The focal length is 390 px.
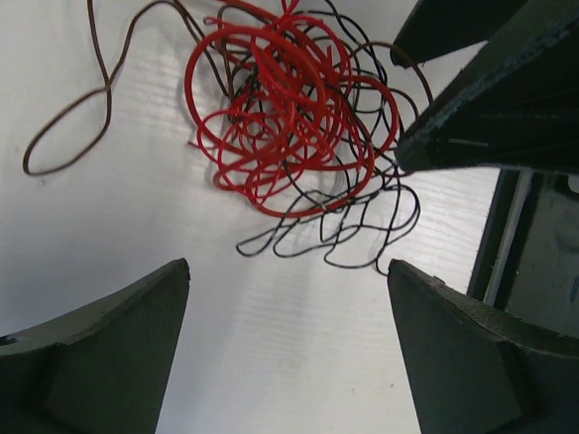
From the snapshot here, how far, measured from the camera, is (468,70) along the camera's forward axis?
0.11 meters

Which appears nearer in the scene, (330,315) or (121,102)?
(121,102)

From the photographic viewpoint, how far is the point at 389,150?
22.4 cm

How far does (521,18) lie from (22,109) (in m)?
0.19

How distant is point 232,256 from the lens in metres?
0.21

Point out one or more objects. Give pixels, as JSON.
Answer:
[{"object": "cables", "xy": [294, 129]}, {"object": "loose brown strand", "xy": [71, 129]}]

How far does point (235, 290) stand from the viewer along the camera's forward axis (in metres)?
0.21

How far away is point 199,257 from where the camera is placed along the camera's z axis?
0.20m

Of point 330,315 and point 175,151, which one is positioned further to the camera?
point 330,315

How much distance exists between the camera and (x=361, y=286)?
0.24 metres

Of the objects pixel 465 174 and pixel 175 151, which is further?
pixel 465 174

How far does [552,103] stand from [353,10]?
0.461 ft

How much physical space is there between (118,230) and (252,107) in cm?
8.9

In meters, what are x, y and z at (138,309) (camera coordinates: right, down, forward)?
(-0.040, 0.024, 0.101)

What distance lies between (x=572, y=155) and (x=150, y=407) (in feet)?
0.47

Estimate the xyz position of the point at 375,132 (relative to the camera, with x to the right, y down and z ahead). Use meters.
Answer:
(0.049, -0.049, 0.225)

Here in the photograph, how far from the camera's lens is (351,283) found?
0.23 metres

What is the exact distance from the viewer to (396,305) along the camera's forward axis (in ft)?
0.45
